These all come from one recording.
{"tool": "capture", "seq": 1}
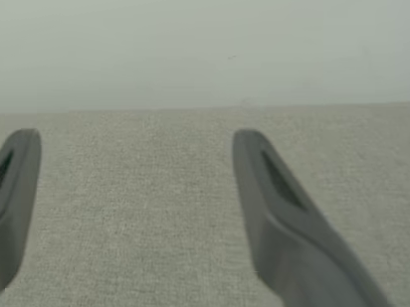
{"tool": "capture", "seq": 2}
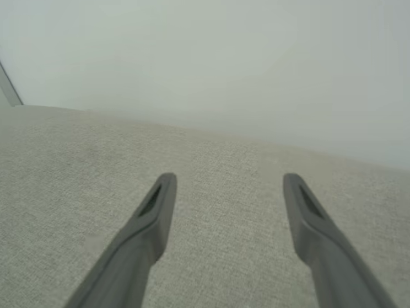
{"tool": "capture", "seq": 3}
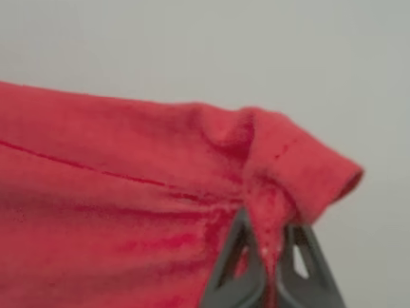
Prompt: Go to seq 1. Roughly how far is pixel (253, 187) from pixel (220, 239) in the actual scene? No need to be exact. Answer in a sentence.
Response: I'd say 22 cm.

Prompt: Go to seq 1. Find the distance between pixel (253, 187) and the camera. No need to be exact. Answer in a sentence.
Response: That's 9 cm.

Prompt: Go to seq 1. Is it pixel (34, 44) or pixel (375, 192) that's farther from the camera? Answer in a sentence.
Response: Pixel (34, 44) is further.

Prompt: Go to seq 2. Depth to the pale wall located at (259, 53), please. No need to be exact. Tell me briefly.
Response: 43 cm from the camera.

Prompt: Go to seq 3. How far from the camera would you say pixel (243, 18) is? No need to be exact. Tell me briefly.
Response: Approximately 31 cm.

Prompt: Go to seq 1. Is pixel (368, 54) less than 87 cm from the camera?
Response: yes

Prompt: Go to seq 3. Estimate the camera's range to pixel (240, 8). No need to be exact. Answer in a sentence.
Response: It's roughly 30 cm from the lens.

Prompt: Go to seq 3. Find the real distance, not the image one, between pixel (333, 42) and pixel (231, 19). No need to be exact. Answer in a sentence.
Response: I'd say 7 cm.

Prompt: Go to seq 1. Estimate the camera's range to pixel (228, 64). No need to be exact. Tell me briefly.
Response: 62 cm, roughly.

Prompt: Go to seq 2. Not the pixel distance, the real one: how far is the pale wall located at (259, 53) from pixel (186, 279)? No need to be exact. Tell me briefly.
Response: Around 37 cm.

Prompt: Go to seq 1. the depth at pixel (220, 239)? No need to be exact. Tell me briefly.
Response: Somewhere near 31 cm.

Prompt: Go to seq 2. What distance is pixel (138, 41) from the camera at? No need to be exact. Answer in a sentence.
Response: I'd estimate 53 cm.

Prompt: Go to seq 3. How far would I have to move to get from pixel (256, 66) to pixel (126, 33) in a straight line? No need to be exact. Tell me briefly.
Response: ~9 cm

